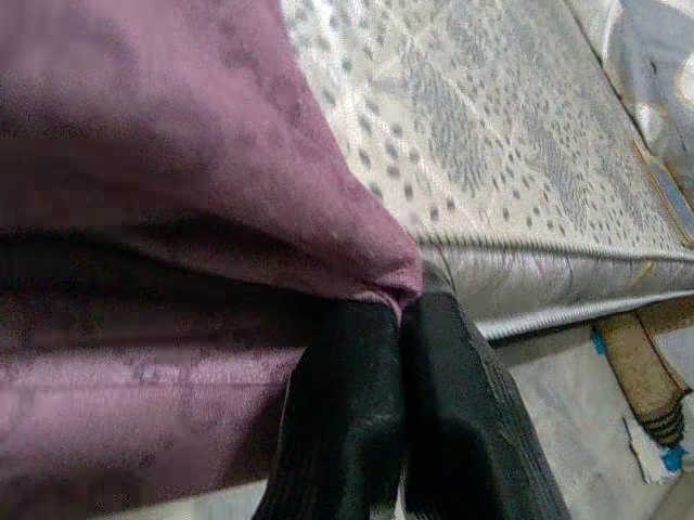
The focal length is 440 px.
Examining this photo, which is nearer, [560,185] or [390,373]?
[390,373]

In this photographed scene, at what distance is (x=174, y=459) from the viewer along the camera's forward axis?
0.237 ft

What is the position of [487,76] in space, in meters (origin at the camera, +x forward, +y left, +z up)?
(0.352, -0.114, 0.145)

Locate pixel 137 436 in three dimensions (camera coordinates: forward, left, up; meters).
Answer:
(0.070, 0.033, -0.028)

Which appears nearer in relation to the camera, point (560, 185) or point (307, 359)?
point (307, 359)

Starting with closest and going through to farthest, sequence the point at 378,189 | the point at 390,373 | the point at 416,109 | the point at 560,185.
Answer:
the point at 390,373, the point at 378,189, the point at 416,109, the point at 560,185

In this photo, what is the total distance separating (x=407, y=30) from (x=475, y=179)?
0.359 ft

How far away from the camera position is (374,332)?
69 mm

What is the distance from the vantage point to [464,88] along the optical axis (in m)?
0.309

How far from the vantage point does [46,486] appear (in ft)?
0.212

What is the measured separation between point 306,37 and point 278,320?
17.4 centimetres

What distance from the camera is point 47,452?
0.212 feet

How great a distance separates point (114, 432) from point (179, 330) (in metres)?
0.019

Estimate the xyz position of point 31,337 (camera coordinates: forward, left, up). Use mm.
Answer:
(71, 50, -13)

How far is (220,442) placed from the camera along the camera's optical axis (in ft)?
0.243

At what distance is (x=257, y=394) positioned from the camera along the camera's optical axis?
77 mm

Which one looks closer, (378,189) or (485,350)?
(485,350)

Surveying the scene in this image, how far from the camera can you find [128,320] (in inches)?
3.03

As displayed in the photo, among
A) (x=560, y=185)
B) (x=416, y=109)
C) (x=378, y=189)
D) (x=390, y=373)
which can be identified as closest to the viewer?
(x=390, y=373)

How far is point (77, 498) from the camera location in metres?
0.067

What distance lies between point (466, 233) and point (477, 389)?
7.31 inches
